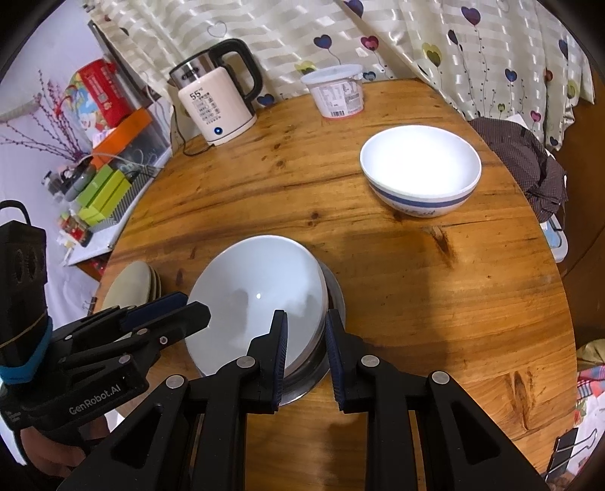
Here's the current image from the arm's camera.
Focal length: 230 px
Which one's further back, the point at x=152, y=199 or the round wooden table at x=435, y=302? point at x=152, y=199
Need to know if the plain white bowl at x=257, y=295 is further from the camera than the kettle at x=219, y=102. No.
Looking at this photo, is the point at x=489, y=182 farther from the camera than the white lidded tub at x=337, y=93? No.
